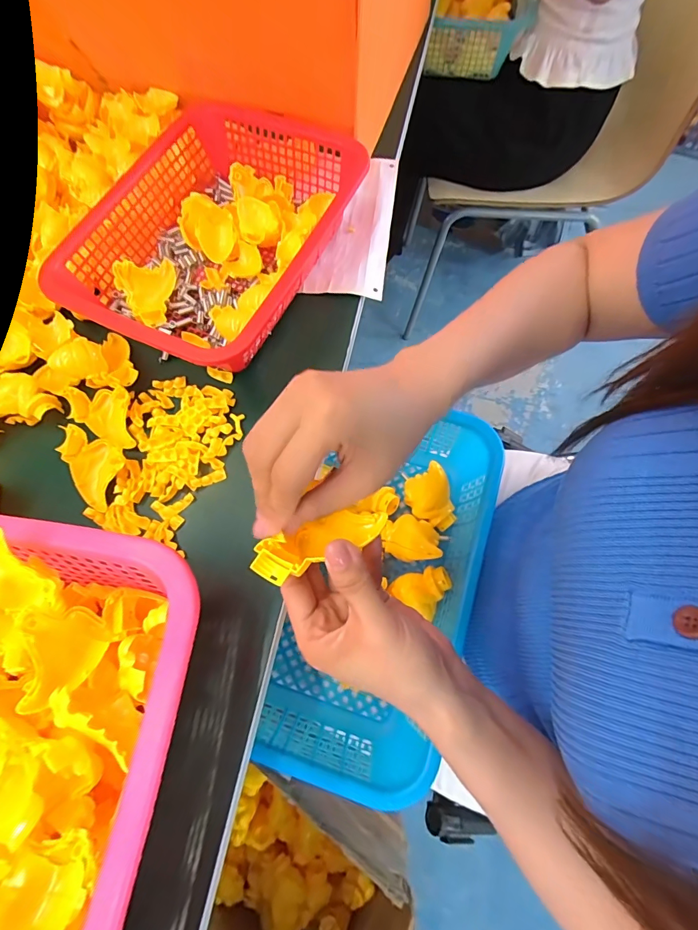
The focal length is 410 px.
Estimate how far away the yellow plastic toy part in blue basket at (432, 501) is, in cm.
43.3
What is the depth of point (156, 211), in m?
0.37
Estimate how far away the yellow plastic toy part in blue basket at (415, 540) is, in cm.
42.4
